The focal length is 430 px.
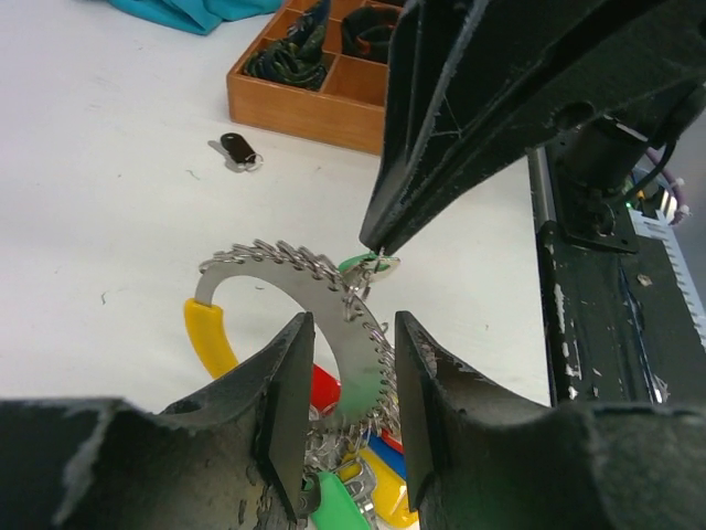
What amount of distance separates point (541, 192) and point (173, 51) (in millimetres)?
441

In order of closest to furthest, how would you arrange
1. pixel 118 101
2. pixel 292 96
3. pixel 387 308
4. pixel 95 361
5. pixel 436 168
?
pixel 436 168 < pixel 95 361 < pixel 387 308 < pixel 292 96 < pixel 118 101

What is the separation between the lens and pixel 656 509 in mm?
29

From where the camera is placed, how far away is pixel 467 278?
34.0 cm

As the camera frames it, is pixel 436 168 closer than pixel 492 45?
No

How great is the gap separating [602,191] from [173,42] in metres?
0.508

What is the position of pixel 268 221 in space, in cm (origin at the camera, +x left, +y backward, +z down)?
(7.4, -34.9, -3.5)

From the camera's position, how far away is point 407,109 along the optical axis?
0.150 meters

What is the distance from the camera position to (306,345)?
0.121 meters

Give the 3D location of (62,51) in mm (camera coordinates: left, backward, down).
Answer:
(324, -464, -232)

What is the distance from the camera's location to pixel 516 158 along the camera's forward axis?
0.115 m

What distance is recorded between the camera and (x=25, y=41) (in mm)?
466

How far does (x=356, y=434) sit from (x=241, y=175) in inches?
9.93

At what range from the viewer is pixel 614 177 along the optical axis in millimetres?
402

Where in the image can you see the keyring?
(237,265)

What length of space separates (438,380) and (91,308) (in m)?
0.271

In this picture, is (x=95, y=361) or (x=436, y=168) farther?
(x=95, y=361)

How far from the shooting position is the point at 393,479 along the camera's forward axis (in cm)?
22.8
